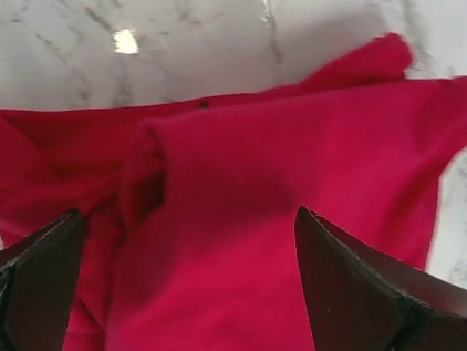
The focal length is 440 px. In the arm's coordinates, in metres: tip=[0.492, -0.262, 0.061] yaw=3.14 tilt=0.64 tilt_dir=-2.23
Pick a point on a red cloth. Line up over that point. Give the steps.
Red cloth: at (189, 336)
Spot straight below the gripper: (186, 218)
Offset right in the image ≈ 0.003 m
Offset up in the image ≈ -0.057 m
Image right, in the arm's axes = (cos(yaw), sin(yaw)) = (cos(3.14), sin(3.14)) = (-1.000, 0.002)
Image up, in the arm's axes = (-sin(yaw), cos(yaw)) = (-0.002, -1.000)
Move = offset right * image right + offset up * image up = 0.003 * (-1.000, 0.002) + (-0.057) * (-0.002, -1.000) = (-0.003, 0.057) m
New position = tip + move = (0.492, -0.262) + (-0.003, 0.057) = (0.489, -0.205) m
Length of the move = sqrt((-0.003)^2 + 0.057^2) = 0.057 m
Lined up to begin with (within 0.02 m)? 0.057 >= 0.02, so no
